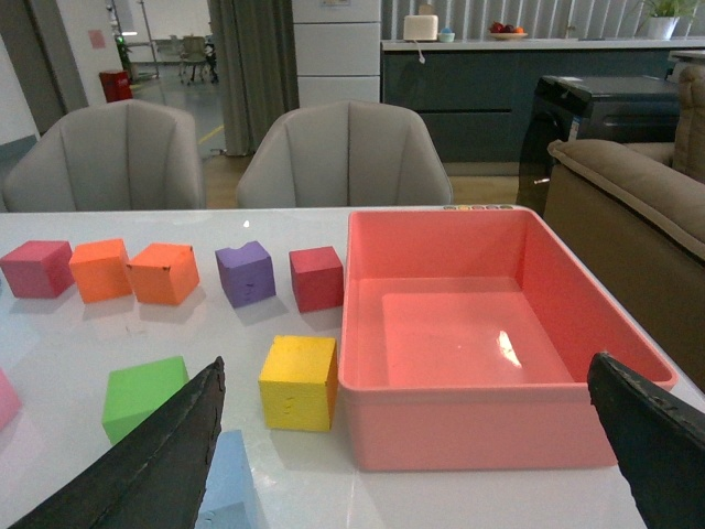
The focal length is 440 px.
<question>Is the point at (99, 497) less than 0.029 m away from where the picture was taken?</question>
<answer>nope</answer>
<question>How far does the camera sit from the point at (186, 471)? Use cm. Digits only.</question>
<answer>8.1</answer>
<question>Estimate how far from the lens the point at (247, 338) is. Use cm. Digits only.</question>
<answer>52.9</answer>
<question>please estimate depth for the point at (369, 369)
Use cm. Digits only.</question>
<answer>47.8</answer>
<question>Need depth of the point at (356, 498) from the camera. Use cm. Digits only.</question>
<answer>35.1</answer>
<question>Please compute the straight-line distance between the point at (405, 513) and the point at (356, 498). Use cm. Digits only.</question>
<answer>4.1</answer>
